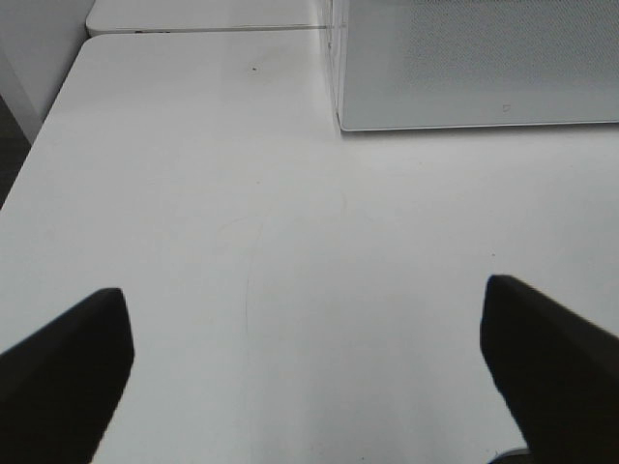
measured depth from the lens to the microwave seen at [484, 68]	48 cm
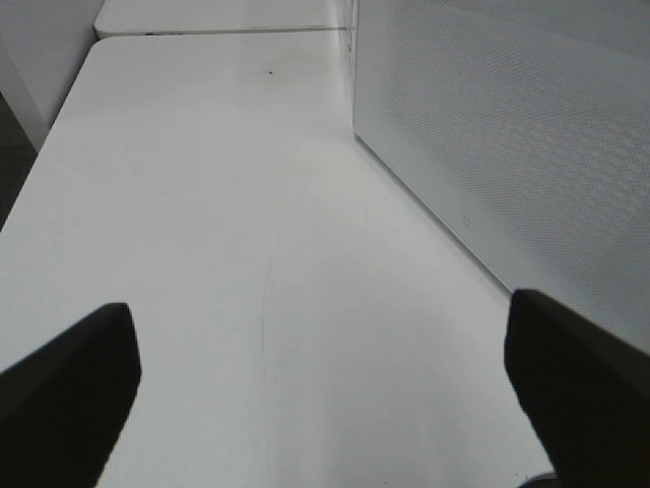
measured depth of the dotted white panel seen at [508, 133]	34 cm
